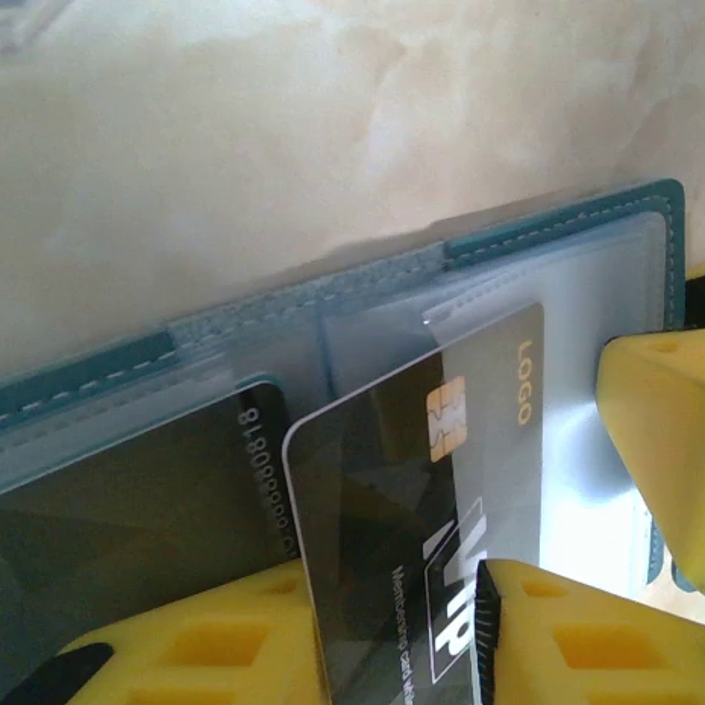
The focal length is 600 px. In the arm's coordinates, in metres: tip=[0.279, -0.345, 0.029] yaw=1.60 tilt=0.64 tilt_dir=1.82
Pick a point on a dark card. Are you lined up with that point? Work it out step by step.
Dark card: at (387, 455)
Where the gripper would land if lowered vertically: (412, 586)
Error right in the picture ≈ -0.007 m
Error up in the picture ≈ 0.026 m
Picture right, in the arm's axes = (cos(yaw), sin(yaw)) = (cos(1.60), sin(1.60)) = (-0.029, 1.000)
Picture up, in the arm's axes = (-sin(yaw), cos(yaw)) = (-1.000, -0.029)
Move = error right × picture right + error up × picture up = -0.007 × (-0.029, 1.000) + 0.026 × (-1.000, -0.029) = (-0.026, -0.008) m
Target = tip + move = (0.279, -0.345) + (-0.026, -0.008) = (0.253, -0.353) m
Length of the move = √((-0.026)² + (-0.008)²) = 0.027 m
Lined up (within 0.02 m)? 0.027 ≥ 0.02, so no
